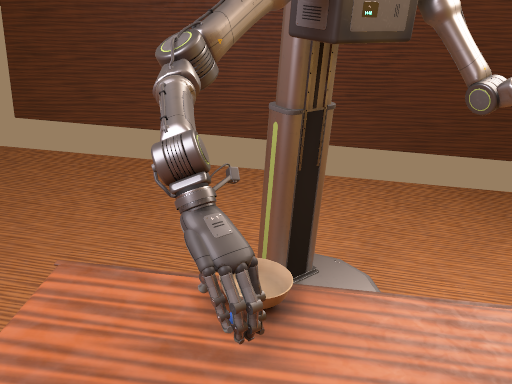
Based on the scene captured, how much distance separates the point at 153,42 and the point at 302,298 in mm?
3758

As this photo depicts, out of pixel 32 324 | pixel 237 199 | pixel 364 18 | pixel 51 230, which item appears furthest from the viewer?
pixel 237 199

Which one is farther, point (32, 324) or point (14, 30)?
point (14, 30)

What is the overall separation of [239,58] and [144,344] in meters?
3.718

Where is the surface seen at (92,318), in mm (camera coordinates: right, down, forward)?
(-265, 205, 792)

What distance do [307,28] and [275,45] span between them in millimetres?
2914

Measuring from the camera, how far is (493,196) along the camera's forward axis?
11.649 feet

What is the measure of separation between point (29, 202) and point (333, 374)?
2.678 m

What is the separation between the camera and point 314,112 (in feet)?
5.293

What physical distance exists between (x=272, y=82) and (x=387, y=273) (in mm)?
2307

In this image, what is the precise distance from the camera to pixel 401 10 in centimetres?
140.4

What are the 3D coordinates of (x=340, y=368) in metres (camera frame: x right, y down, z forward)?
(0.125, 0.262, 0.725)

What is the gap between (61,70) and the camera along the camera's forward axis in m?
4.355

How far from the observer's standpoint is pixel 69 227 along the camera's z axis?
105.76 inches

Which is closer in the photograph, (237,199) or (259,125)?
(237,199)

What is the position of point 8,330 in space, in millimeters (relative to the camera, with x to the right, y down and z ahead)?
(-381, 213, 752)

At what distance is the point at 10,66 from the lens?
437.6cm

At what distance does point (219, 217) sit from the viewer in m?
0.739

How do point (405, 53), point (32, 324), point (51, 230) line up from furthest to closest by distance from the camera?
1. point (405, 53)
2. point (51, 230)
3. point (32, 324)

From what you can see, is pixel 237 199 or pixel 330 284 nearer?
pixel 330 284

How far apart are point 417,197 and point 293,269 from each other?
1.894 meters

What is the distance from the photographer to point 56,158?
365.7 cm

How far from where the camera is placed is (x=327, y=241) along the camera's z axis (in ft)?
8.992
